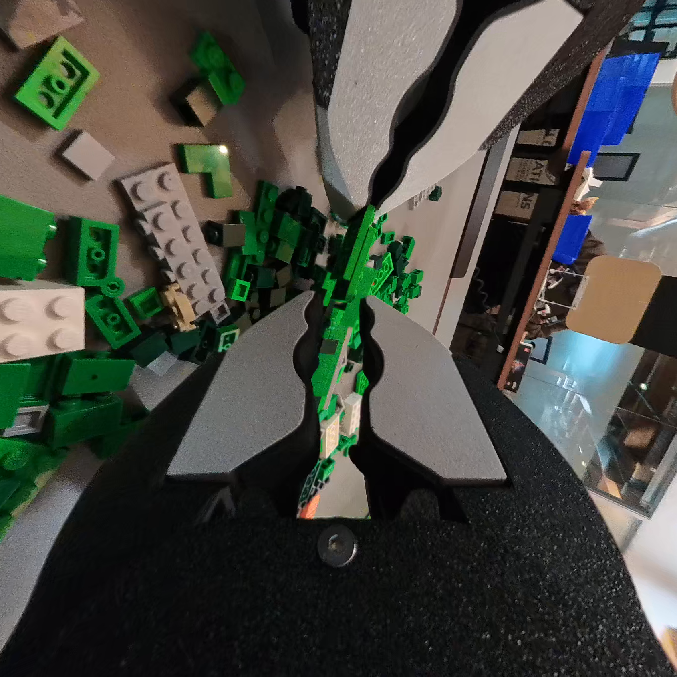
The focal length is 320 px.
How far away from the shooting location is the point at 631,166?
1913mm

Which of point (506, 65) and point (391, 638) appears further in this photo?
point (506, 65)

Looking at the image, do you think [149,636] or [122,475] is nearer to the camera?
[149,636]

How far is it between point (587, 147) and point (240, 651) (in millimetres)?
1952

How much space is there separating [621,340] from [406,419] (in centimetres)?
170.3

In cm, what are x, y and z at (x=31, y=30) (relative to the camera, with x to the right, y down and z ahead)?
(-6.0, -6.0, 6.0)

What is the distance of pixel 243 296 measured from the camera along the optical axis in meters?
0.126

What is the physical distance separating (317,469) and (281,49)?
0.246 metres

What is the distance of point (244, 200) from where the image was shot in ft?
0.388

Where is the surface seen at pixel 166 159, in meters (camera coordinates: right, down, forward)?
(-0.050, -0.052, 0.091)

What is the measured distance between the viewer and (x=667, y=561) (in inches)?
125.70

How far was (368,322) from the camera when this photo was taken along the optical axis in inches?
4.38

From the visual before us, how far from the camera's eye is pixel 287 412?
77mm

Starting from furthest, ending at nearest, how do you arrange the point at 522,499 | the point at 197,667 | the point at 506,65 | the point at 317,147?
the point at 317,147 → the point at 506,65 → the point at 522,499 → the point at 197,667

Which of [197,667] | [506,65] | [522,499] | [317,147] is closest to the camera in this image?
[197,667]

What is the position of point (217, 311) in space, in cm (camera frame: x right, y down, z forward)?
(-4.7, -1.1, 12.5)

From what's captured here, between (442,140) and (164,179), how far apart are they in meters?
0.089

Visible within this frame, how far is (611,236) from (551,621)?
13.273ft

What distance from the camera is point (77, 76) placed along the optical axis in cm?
6.7

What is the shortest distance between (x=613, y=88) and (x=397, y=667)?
196.8 centimetres

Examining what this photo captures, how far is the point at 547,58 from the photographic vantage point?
89 mm

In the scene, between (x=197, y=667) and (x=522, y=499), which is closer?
(x=197, y=667)

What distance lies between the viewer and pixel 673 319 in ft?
3.950
